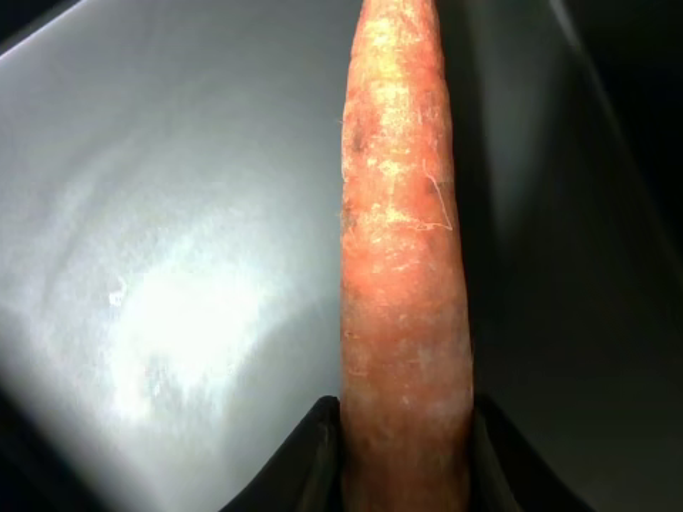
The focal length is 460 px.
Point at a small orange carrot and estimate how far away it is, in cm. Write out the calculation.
Position in the image: (406, 242)
Endpoints: (342, 256), (461, 256)
Span in the image = 461 - 342 = 119 px
True span ≈ 2.1 cm
Depth = focal length · true span / span in the image = 460 · 2.1 / 119 = 8.1 cm
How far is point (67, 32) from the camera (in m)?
0.097
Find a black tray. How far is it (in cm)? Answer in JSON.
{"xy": [152, 286], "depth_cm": 10.9}
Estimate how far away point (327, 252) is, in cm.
10.8
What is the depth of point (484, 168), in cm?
10.4
